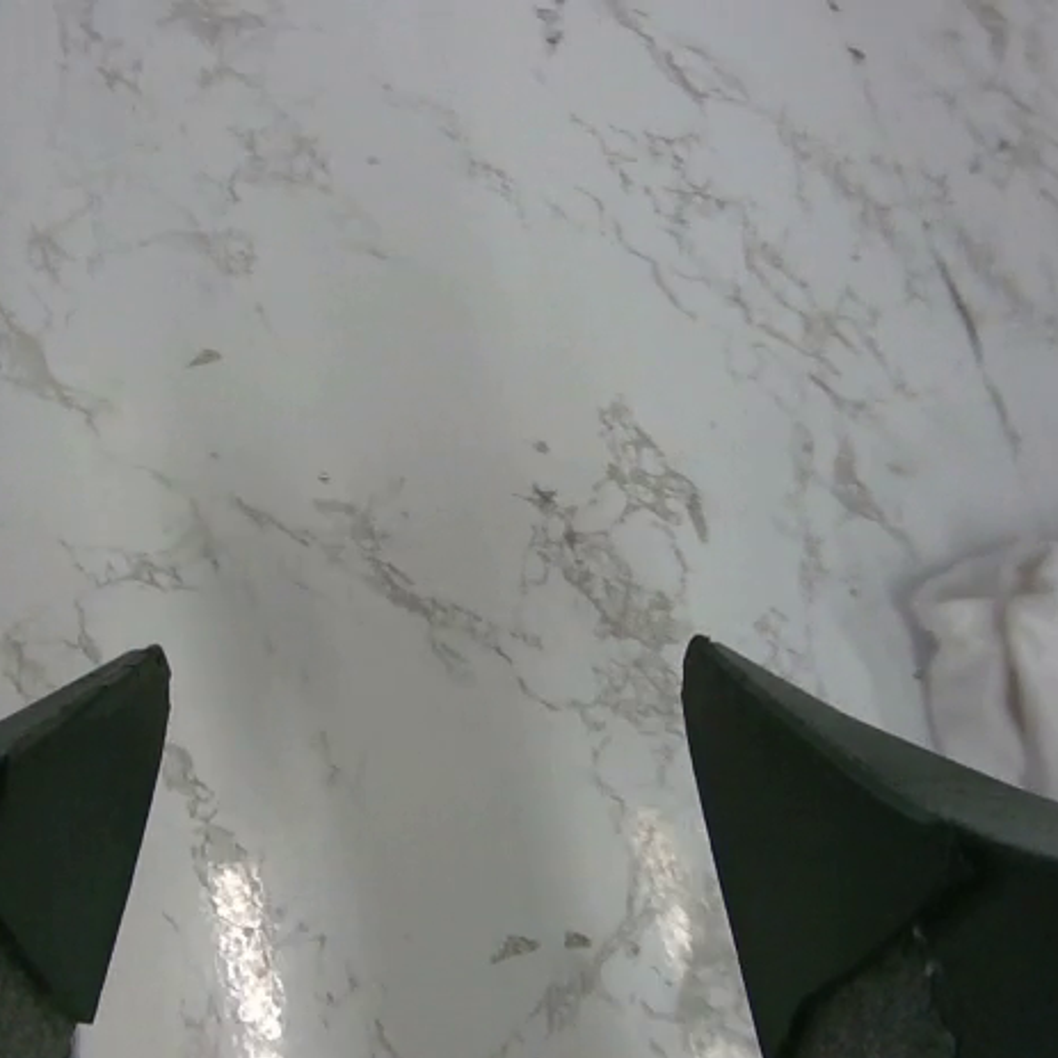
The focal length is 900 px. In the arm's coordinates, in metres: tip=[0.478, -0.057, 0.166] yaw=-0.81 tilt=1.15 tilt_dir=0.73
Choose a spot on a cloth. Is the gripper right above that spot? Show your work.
Cloth: at (1040, 627)
Where the gripper would land: (396, 730)
Gap right in the image ~ 0.206 m
Gap up in the image ~ 0.029 m
Image right, in the arm's axes = (cos(yaw), sin(yaw)) = (cos(-0.81), sin(-0.81)) = (0.689, -0.724)
Image up, in the arm's axes = (-sin(yaw), cos(yaw)) = (0.724, 0.689)
Move = gap right * image right + gap up * image up = 0.206 * (0.689, -0.724) + 0.029 * (0.724, 0.689) = (0.163, -0.129) m
Goal = tip + move = (0.478, -0.057) + (0.163, -0.129) = (0.641, -0.186) m
Distance to move = sqrt(0.163**2 + (-0.129)**2) = 0.208 m
Lined up (within 0.02 m)? 0.208 >= 0.02, so no
